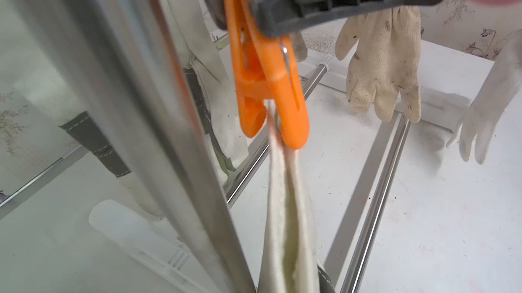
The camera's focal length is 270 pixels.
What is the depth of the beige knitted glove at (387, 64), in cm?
33.9
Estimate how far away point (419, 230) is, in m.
0.33
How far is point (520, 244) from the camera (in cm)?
32.1
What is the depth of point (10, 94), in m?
0.33
